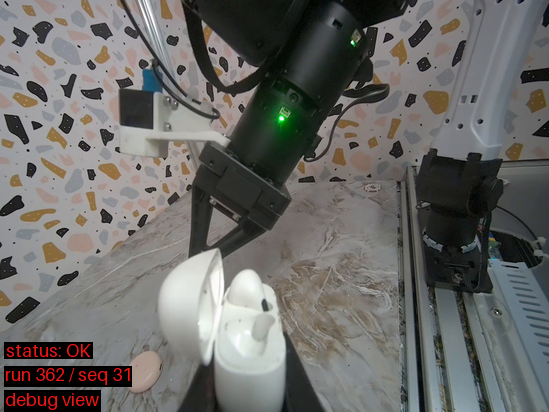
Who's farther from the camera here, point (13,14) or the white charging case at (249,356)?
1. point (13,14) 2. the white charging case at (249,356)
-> 1. point (13,14)
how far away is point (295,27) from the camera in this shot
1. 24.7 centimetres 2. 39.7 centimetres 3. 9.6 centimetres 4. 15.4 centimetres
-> 4. 15.4 centimetres
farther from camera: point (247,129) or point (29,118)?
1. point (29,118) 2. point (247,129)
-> 1. point (29,118)
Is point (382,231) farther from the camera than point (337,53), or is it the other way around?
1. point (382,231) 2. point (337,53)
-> 1. point (382,231)
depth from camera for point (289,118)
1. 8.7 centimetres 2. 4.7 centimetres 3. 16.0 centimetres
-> 3. 16.0 centimetres
